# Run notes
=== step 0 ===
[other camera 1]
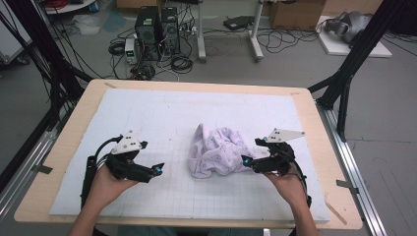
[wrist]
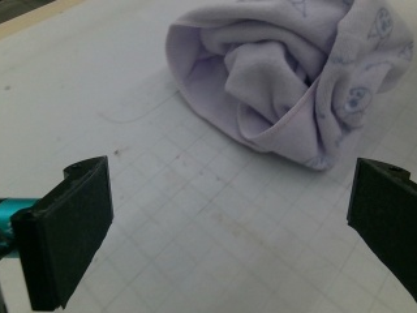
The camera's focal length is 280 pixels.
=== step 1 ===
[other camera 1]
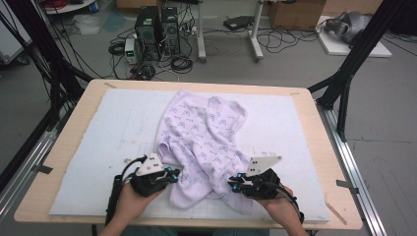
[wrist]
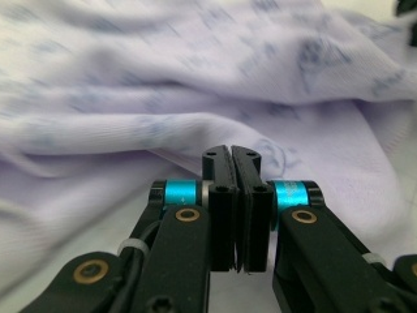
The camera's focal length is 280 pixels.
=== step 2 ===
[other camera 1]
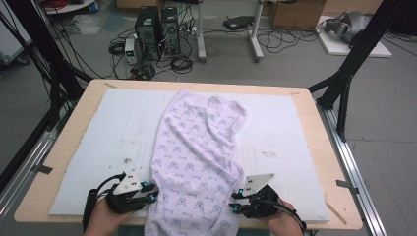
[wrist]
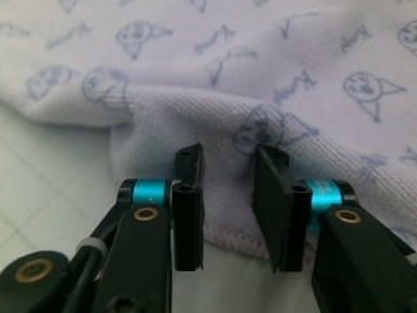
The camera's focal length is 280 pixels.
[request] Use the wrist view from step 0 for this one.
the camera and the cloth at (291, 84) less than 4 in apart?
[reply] No
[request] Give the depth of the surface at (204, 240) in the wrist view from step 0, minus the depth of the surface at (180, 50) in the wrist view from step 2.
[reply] 2.0 in
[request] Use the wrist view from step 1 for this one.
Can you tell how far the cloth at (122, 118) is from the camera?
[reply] 6.7 in
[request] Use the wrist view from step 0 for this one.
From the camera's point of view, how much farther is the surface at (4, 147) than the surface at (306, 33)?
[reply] 1.7 in
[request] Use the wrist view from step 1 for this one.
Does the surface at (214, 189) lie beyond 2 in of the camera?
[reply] Yes
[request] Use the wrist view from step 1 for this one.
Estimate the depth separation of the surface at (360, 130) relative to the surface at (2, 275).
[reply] 2.1 in
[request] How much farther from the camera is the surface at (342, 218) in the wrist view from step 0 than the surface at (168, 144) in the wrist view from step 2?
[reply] 4.3 in
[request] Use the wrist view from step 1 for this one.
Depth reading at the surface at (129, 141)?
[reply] 6.4 in
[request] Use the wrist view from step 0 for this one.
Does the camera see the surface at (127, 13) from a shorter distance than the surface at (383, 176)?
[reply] No
